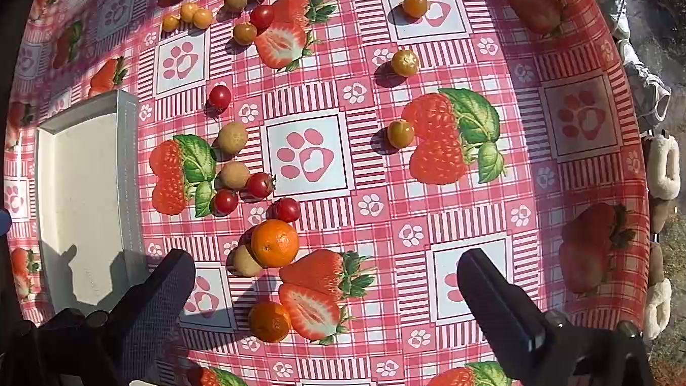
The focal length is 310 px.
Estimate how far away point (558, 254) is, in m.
0.214
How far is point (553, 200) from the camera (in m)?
0.220
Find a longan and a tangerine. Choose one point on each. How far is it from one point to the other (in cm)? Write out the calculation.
Longan: pixel (247, 259), depth ≈ 24.6 cm
Tangerine: pixel (274, 243), depth ≈ 23.3 cm
Difference across the image ≈ 3.2 cm
Depth difference = 24.6 − 23.3 = 1.3 cm
Distance = √(difference across the image² + depth difference²) = √(3.2² + 1.3²) = 3.5 cm
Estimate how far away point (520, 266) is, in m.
0.222
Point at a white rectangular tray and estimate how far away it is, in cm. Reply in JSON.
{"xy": [79, 192], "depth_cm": 31.6}
